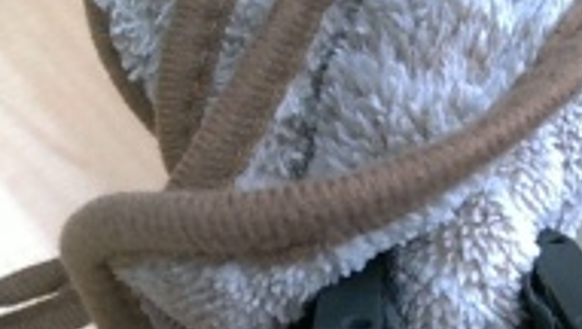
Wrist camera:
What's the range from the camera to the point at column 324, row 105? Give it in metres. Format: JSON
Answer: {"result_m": 0.09}
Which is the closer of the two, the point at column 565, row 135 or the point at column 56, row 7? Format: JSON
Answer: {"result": "point at column 565, row 135"}
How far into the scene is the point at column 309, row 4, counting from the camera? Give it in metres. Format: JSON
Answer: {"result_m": 0.09}
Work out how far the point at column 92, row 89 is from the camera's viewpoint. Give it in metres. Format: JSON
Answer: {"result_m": 0.30}
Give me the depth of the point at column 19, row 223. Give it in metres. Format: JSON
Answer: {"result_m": 0.24}
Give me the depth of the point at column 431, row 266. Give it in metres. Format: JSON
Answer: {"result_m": 0.08}
